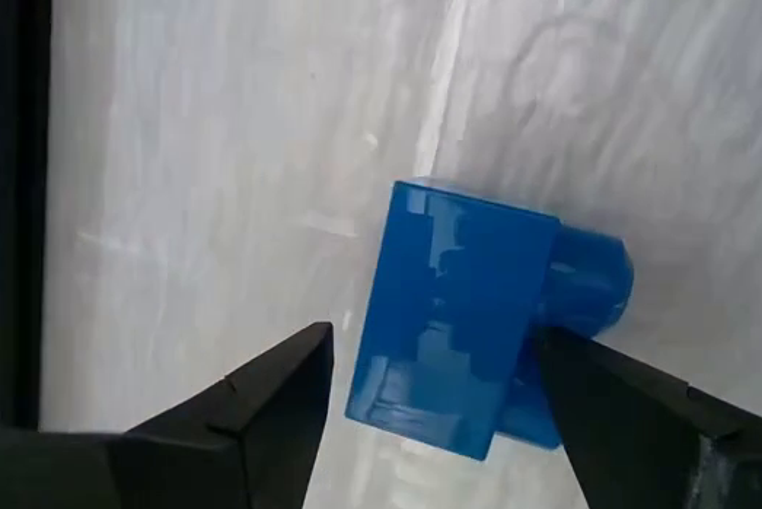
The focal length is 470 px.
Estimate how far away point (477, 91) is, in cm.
13.3
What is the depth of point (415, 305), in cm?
10.1
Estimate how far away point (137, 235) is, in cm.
16.9
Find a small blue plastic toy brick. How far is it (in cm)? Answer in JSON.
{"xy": [488, 272], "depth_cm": 9.7}
